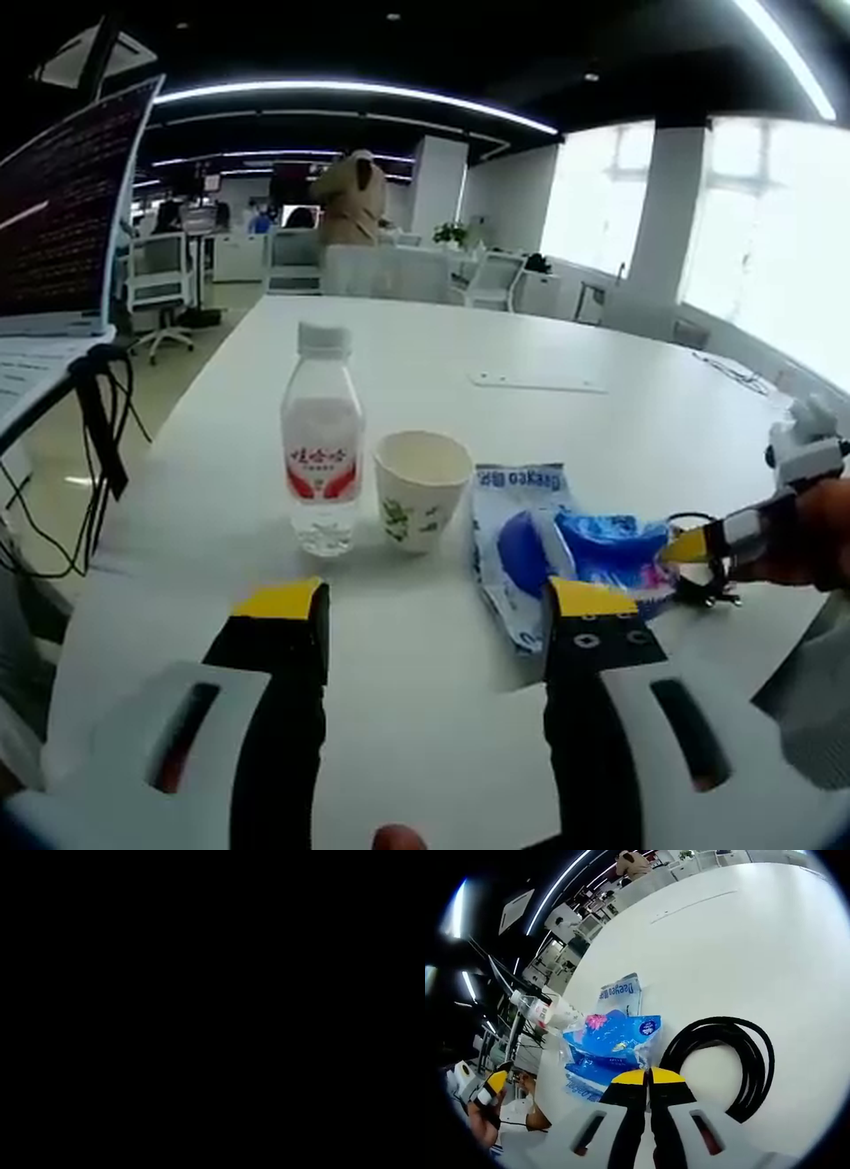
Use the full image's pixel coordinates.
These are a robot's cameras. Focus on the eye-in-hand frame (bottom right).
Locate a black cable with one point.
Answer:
(730, 1059)

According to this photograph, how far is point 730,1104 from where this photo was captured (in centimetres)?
8.2

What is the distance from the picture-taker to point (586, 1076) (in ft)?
0.478

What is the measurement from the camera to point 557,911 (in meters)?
3.103

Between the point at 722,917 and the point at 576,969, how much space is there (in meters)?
0.649

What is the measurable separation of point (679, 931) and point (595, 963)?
0.325m

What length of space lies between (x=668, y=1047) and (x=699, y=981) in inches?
3.63

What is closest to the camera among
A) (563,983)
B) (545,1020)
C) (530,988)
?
(545,1020)

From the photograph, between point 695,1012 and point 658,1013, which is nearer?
point 695,1012

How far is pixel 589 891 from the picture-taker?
7.546 feet

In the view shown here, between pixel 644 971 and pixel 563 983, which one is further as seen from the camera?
pixel 563 983

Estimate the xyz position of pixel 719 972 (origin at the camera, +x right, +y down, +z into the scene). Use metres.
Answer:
(0.097, -0.042, 0.160)

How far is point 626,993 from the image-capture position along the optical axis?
8.90 inches

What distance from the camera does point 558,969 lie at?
12.822ft

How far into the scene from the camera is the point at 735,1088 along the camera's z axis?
8.8 centimetres

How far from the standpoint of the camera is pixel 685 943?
0.230 m

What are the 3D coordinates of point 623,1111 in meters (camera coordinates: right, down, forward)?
(-0.010, 0.053, 0.055)

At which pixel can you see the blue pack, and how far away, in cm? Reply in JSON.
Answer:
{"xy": [613, 1035], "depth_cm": 14.8}
